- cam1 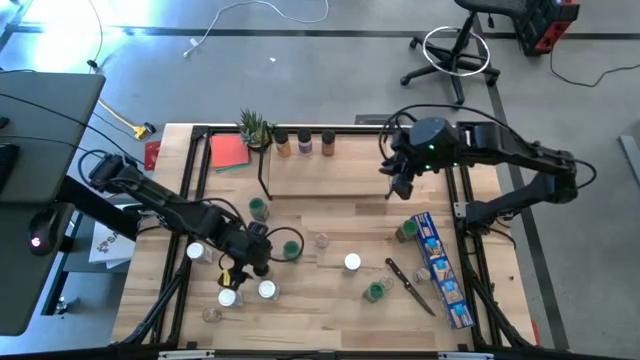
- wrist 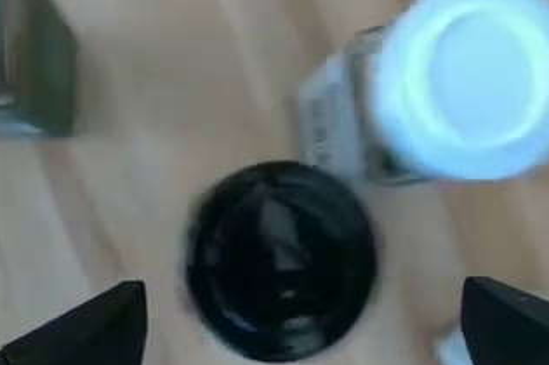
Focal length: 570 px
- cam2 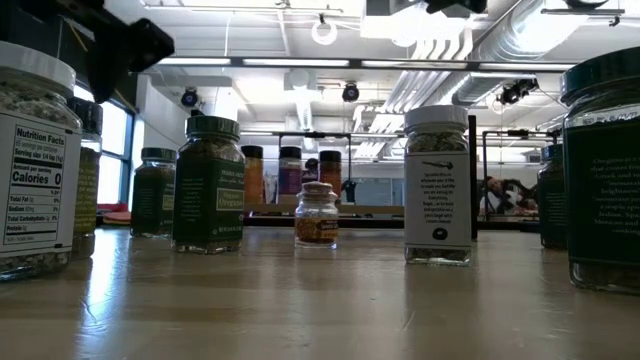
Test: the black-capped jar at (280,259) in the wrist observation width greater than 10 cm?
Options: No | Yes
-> No
